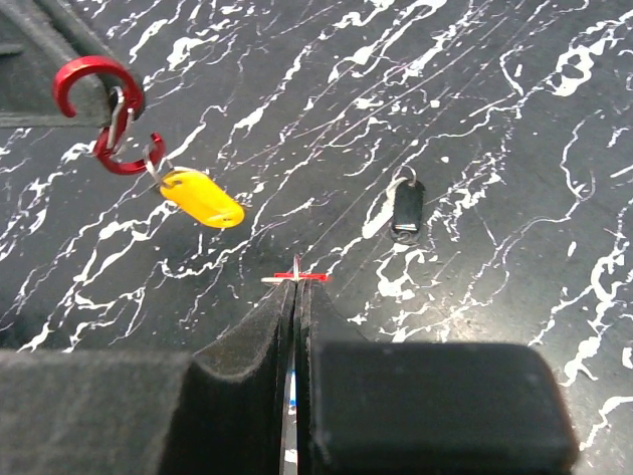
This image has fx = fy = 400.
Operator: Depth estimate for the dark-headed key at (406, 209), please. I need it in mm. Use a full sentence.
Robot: Measured from the camera, the dark-headed key at (406, 209) is 282 millimeters away.
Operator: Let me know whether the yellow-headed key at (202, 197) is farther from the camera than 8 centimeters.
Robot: Yes
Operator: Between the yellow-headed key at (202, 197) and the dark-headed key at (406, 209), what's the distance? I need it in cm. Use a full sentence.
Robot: Going straight from the yellow-headed key at (202, 197) to the dark-headed key at (406, 209) covers 15.9 centimeters.
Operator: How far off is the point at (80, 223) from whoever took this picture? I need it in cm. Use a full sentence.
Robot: The depth of the point at (80, 223) is 36.6 centimeters.
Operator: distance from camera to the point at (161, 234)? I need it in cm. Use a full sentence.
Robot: The estimated depth of the point at (161, 234) from the camera is 33.7 centimeters.
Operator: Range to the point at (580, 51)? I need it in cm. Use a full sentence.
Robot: In this image, the depth of the point at (580, 51) is roughly 28.5 centimeters.
